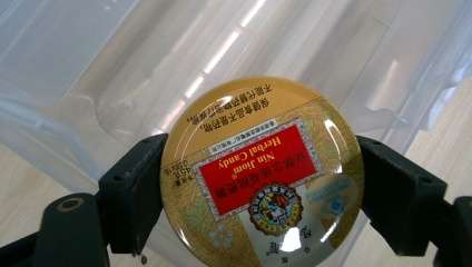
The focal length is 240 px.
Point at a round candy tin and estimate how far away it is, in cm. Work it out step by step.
Position in the image: (263, 168)
Edges: (161, 171), (362, 171)
Size in pixels = 362 - 161 = 201 px
Physical size ~ 6.5 cm
Depth = focal length * physical size / size in pixels = 240 * 6.5 / 201 = 7.8 cm
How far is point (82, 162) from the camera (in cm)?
19.3
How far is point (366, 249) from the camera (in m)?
0.191
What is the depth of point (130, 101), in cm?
19.9
